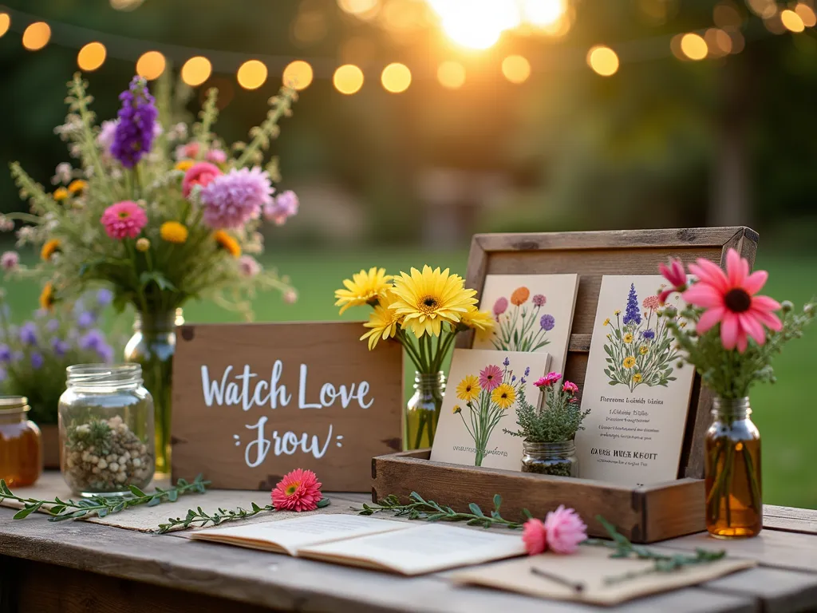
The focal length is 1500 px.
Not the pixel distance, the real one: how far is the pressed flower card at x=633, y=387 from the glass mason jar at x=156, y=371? Approx. 0.59 m
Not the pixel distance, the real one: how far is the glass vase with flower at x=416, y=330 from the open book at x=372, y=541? Approx. 0.26 m
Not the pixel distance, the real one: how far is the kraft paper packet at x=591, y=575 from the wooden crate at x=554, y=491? Approx. 0.15 m
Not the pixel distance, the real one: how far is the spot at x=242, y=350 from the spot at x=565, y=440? Approx. 0.42 m
